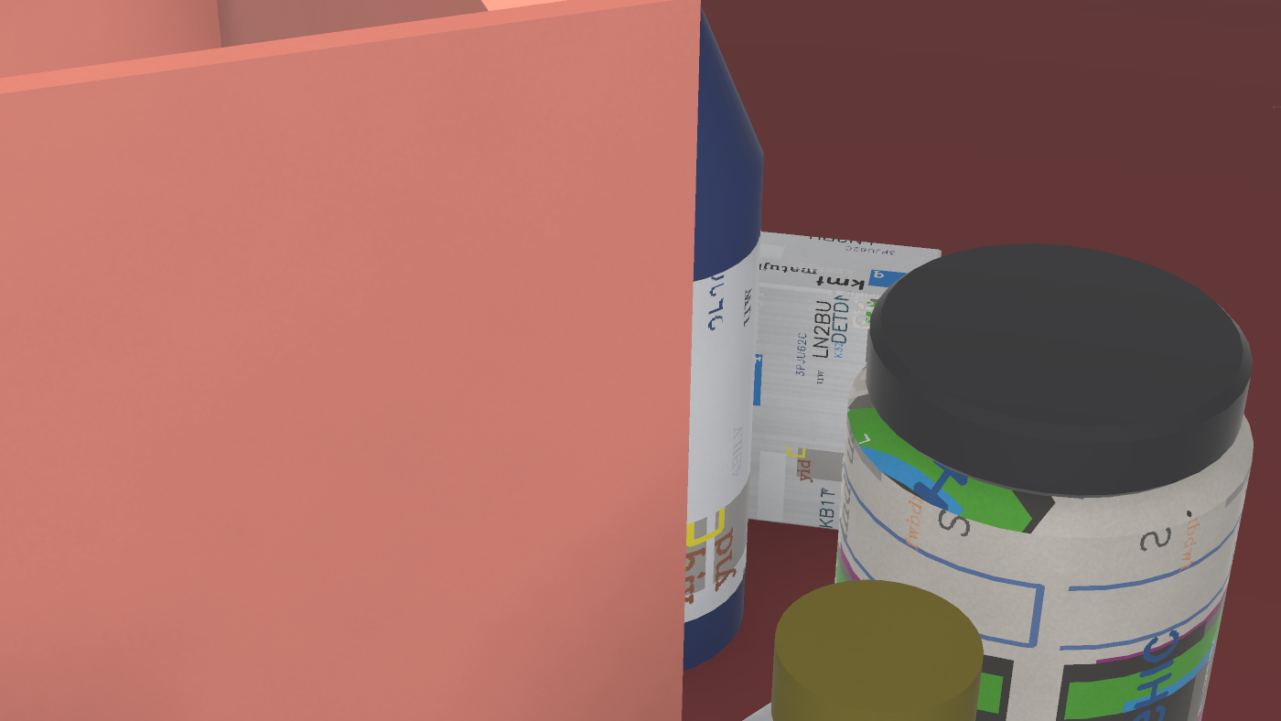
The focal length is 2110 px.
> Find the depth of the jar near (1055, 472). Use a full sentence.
In this image, the depth of the jar near (1055, 472) is roughly 36.6 cm.
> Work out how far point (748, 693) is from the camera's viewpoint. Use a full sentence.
Point (748, 693) lies at roughly 50.5 cm from the camera.
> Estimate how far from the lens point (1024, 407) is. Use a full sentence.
The photo places point (1024, 407) at a depth of 36.8 cm.
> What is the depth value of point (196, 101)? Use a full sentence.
Point (196, 101) has a depth from the camera of 27.7 cm.
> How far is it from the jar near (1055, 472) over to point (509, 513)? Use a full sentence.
Measured in 3D, the distance from the jar near (1055, 472) to point (509, 513) is 9.9 cm.
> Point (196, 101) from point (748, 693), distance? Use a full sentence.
Between point (196, 101) and point (748, 693), the distance is 26.8 cm.
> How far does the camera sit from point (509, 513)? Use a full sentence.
Point (509, 513) lies at roughly 33.1 cm from the camera.
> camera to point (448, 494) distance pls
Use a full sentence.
The photo places point (448, 494) at a depth of 32.5 cm.
